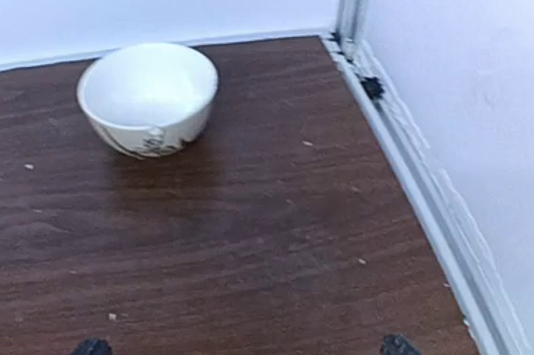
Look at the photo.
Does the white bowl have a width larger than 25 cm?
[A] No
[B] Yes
[A] No

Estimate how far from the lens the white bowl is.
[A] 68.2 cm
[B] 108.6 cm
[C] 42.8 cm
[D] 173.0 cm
[C] 42.8 cm

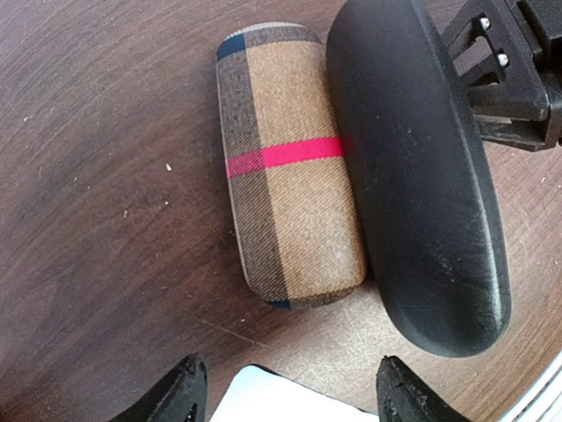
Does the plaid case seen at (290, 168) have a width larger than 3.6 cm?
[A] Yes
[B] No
[A] Yes

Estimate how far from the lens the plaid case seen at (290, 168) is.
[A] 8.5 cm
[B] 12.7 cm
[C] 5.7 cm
[B] 12.7 cm

